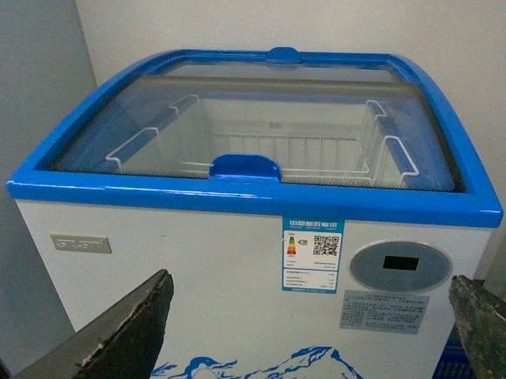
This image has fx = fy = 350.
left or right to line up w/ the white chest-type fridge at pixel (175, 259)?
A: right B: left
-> B
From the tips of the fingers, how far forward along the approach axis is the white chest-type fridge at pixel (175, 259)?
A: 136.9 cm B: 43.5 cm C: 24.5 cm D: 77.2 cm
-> C
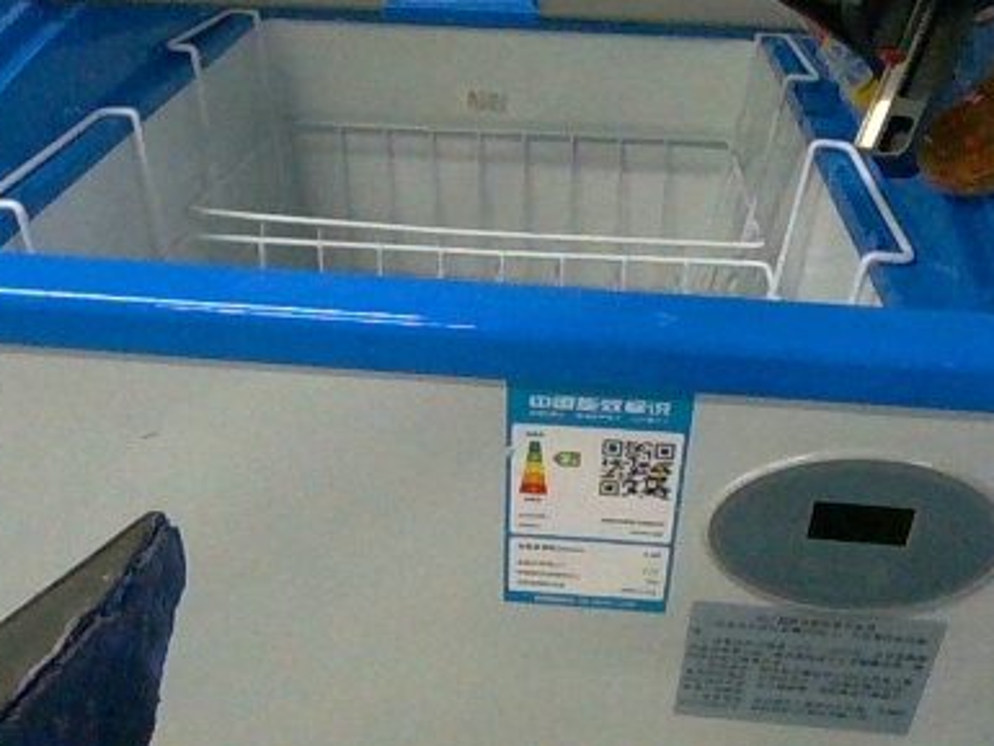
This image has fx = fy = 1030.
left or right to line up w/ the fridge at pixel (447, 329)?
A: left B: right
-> A
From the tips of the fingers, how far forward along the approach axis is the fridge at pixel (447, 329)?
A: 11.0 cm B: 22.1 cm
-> B
